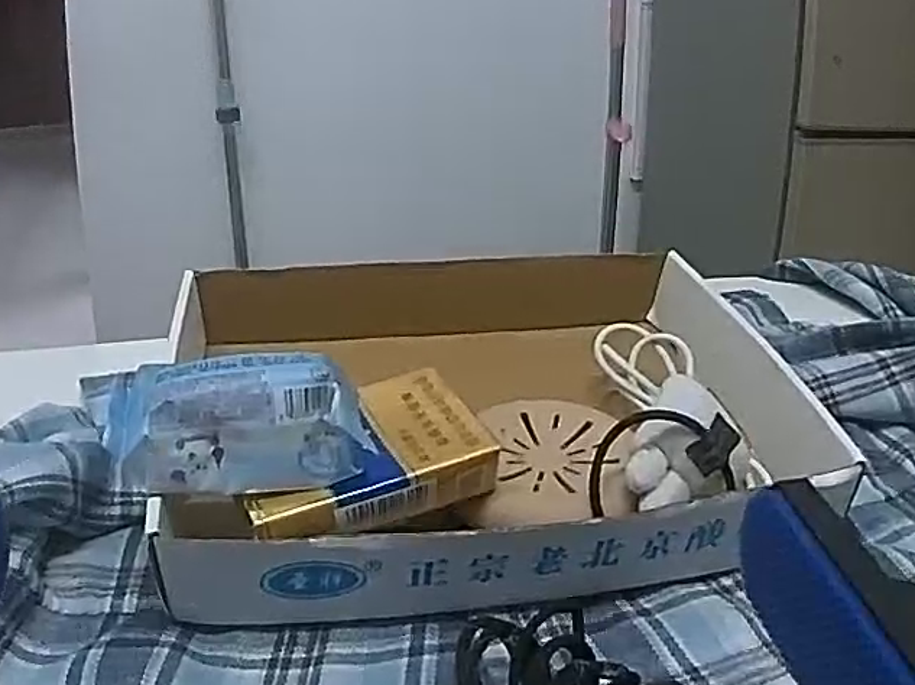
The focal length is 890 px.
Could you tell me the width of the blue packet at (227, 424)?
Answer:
0.043 meters
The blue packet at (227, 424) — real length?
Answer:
0.081 meters
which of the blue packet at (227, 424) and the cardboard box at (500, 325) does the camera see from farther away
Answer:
the cardboard box
